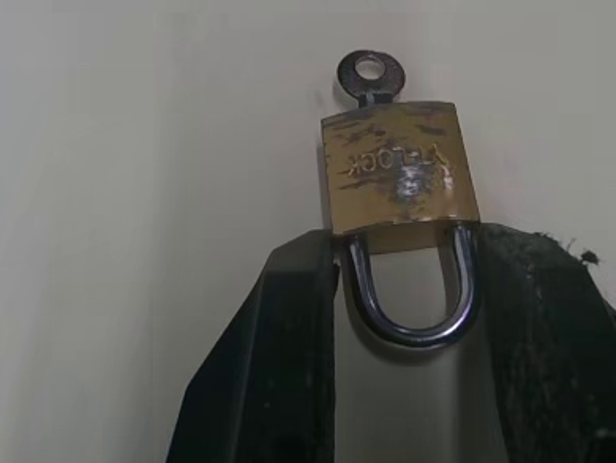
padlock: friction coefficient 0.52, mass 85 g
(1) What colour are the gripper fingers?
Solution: Black
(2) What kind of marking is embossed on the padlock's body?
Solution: Lettering
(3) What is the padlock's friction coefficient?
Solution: The padlock's friction coefficient is 0.52.
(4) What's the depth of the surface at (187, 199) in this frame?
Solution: approximately 11.1 centimetres
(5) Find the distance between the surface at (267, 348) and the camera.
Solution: approximately 7.0 centimetres
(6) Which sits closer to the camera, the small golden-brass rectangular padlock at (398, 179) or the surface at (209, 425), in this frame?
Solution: the surface at (209, 425)
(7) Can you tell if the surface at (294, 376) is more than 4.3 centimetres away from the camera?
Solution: yes
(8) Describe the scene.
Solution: A small brass padlock with a key in it lies on a plain, pale surface, with its shackle pointing towards the bottom of the photo. Two dark gripper fingers reach in from the bottom edge, one on either side of the shackle.
